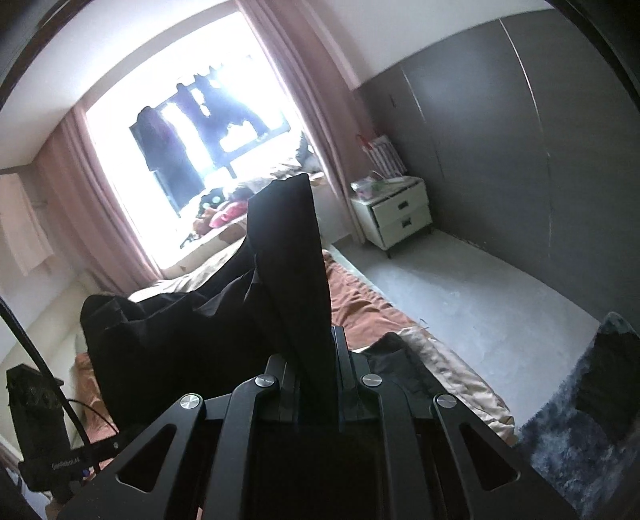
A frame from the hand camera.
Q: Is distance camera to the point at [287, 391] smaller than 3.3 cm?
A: no
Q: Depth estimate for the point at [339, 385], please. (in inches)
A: 3.1 in
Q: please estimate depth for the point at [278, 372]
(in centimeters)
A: 8.7 cm
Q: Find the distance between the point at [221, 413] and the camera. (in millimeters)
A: 65 mm
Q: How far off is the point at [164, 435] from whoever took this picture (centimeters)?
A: 5.0 cm
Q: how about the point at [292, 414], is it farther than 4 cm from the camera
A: yes
